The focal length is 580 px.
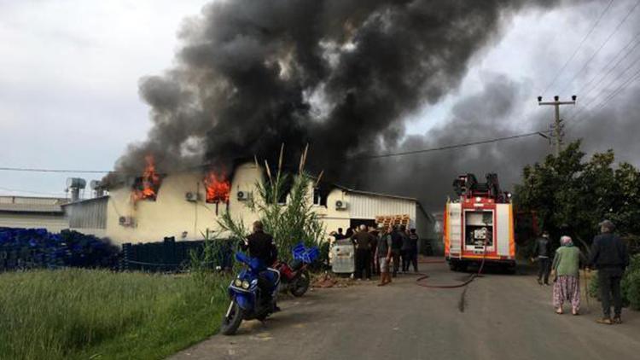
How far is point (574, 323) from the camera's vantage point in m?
8.62

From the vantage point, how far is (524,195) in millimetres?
22219

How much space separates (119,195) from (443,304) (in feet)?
81.2

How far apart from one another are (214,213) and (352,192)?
777 centimetres

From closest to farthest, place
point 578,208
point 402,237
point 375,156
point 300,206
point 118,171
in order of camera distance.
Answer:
point 300,206 → point 402,237 → point 578,208 → point 118,171 → point 375,156

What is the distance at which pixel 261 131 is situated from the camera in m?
29.6

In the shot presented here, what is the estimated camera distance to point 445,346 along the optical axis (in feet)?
22.1

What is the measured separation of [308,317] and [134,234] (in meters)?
24.7

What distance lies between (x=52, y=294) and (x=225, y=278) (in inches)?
124

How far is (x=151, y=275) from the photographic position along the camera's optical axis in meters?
15.8

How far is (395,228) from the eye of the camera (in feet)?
53.6

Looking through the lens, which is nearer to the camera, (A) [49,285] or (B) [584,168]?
(A) [49,285]

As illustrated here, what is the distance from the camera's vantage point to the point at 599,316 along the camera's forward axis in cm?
943

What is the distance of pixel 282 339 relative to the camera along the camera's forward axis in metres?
7.13

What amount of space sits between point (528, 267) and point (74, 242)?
18.2m

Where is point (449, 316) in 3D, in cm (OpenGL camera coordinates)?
(200, -211, -895)

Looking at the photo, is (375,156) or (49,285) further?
(375,156)

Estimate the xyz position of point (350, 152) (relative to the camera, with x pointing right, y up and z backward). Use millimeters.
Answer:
(1738, 1591, -33281)

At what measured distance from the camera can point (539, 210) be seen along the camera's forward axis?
71.4 ft

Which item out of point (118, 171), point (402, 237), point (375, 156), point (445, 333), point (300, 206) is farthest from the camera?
point (375, 156)

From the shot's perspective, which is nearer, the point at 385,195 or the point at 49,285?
the point at 49,285

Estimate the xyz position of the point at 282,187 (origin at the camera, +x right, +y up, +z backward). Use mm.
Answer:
(-776, -152, -12125)

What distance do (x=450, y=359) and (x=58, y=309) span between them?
559 cm
